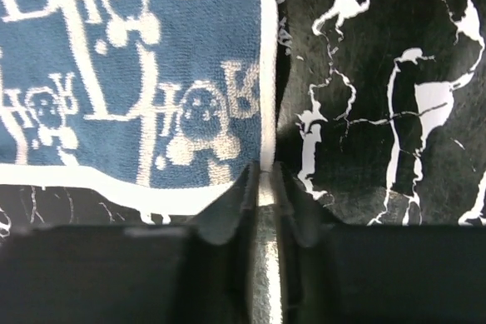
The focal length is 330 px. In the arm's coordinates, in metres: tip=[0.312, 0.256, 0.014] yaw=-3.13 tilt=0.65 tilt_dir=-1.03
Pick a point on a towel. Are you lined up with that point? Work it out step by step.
Towel: pixel (139, 27)
Spot straight below the gripper: (266, 169)
Error right in the image ≈ -0.062 m
Error up in the image ≈ 0.063 m
Image right, in the arm's axes = (cos(yaw), sin(yaw)) = (cos(-3.13), sin(-3.13)) = (-1.000, -0.012)
Image up, in the arm's axes = (-sin(yaw), cos(yaw)) = (0.012, -1.000)
Move = error right × image right + error up × image up = -0.062 × (-1.000, -0.012) + 0.063 × (0.012, -1.000) = (0.063, -0.062) m
Target = tip + move = (0.312, 0.256) + (0.063, -0.062) = (0.375, 0.194) m
Length of the move = √(0.063² + (-0.062)²) = 0.088 m
Lined up (within 0.02 m)? 0.088 ≥ 0.02, so no
